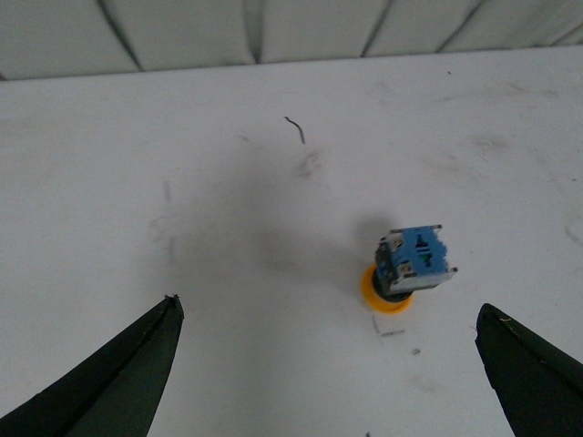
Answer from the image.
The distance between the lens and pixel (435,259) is 20.2 cm.
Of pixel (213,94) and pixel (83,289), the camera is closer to pixel (83,289).
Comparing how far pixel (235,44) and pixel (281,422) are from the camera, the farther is pixel (235,44).
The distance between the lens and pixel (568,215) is 31.4 cm.
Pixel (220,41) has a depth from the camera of 32.7 cm.
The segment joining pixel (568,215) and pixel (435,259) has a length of 19.8 cm.
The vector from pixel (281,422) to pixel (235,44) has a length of 31.2 cm.
